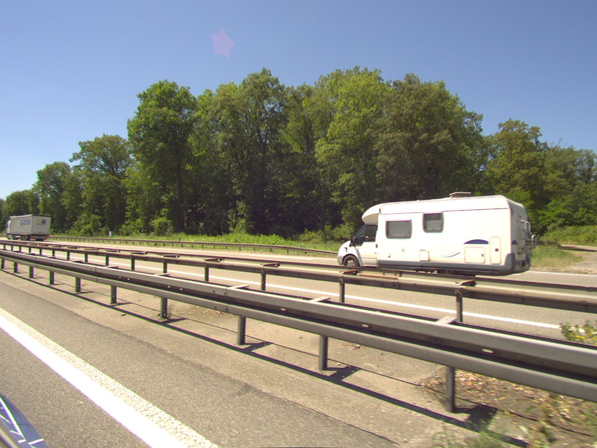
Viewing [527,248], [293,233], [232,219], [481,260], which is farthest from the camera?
[232,219]

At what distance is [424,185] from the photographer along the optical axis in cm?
3661

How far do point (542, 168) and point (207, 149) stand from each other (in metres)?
56.2

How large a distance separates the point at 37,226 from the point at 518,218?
66150 mm

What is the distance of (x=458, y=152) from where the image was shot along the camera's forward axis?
42287 mm

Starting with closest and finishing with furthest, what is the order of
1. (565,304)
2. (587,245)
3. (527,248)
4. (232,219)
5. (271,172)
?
(565,304)
(587,245)
(527,248)
(271,172)
(232,219)

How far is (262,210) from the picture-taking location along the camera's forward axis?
54510 mm

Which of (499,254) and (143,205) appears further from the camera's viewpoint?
(143,205)

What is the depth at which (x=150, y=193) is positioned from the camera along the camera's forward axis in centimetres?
7802

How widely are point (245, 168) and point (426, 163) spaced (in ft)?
86.6

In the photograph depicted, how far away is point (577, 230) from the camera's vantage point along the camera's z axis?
960 cm

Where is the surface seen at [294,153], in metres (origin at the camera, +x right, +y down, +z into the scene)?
(-0.58, -10.08, 54.54)

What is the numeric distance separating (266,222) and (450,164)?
89.1 ft

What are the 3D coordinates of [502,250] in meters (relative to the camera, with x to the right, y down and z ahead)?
(5.89, 0.74, 10.72)

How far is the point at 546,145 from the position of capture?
1984 inches

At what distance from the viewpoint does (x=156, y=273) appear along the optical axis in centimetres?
1229

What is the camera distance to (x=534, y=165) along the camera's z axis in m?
51.8

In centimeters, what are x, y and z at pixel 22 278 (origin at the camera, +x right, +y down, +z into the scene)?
(-835, 160, 1131)

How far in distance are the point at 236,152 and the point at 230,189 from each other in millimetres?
9365

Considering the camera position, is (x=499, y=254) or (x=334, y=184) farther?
(x=334, y=184)

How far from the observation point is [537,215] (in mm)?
10194

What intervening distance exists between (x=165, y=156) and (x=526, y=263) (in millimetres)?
58642
